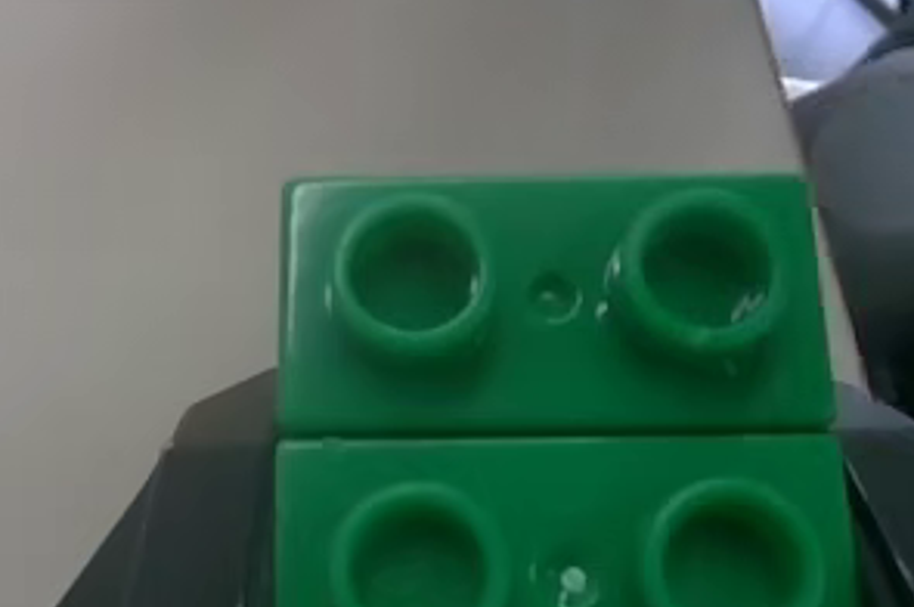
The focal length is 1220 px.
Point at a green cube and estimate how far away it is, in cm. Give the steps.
Pixel: (450, 305)
Endpoints: (282, 309), (818, 303)
Apparent size = sqrt((818 - 282)**2 + (309 - 303)**2) = 536 px
Physical size ~ 3.4 cm
Depth = focal length * physical size / apparent size = 1220 * 3.4 / 536 = 7.7 cm
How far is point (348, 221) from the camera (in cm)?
7.8
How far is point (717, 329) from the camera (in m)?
0.07
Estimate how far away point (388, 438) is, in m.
0.07
